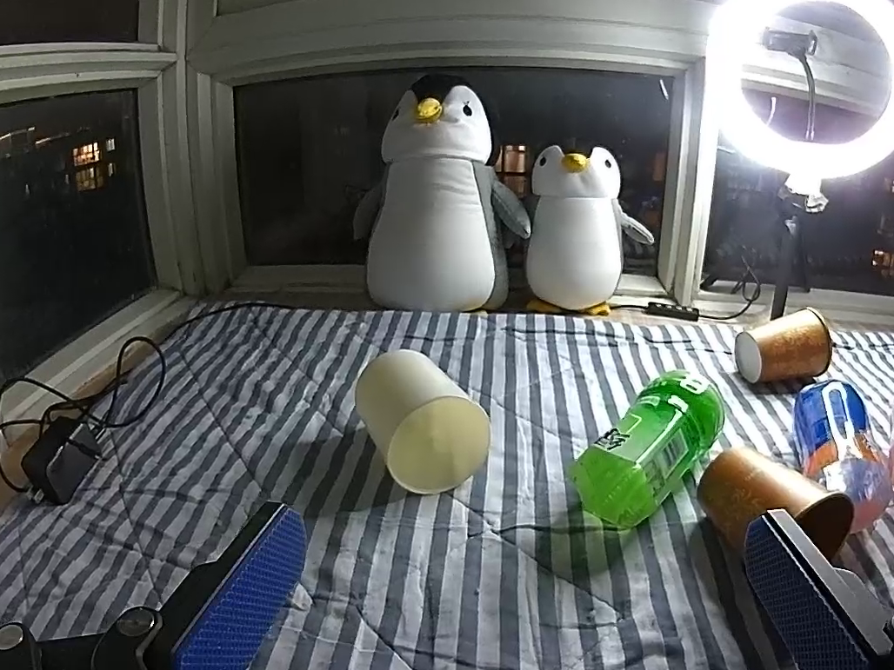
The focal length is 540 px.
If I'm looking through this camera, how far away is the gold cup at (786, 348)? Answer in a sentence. Looking through the camera, the gold cup at (786, 348) is about 0.488m away.
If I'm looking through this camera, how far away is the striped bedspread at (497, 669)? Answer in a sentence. Looking through the camera, the striped bedspread at (497, 669) is about 0.235m away.
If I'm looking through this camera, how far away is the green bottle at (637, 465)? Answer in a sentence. Looking through the camera, the green bottle at (637, 465) is about 0.311m away.
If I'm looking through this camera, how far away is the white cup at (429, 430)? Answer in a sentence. Looking through the camera, the white cup at (429, 430) is about 0.340m away.
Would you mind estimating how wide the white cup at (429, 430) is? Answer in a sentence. The real-world width of the white cup at (429, 430) is close to 0.067m.
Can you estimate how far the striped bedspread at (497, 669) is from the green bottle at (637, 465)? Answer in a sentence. The segment joining the green bottle at (637, 465) and the striped bedspread at (497, 669) has a length of 0.144m.
